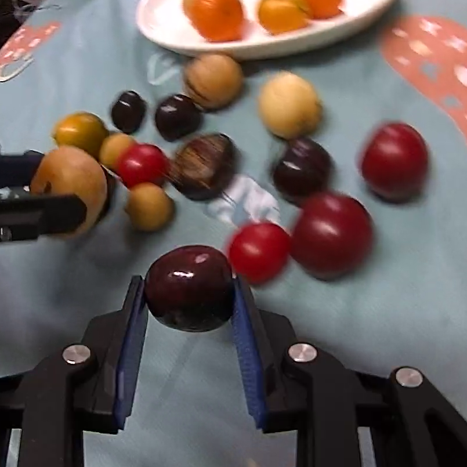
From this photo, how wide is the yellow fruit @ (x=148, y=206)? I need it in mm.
26 millimetres
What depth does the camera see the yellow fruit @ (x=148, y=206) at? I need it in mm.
205 millimetres
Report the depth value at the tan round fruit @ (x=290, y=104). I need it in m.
0.192 metres
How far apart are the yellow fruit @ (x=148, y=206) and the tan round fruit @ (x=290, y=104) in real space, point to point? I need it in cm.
10.0 centimetres
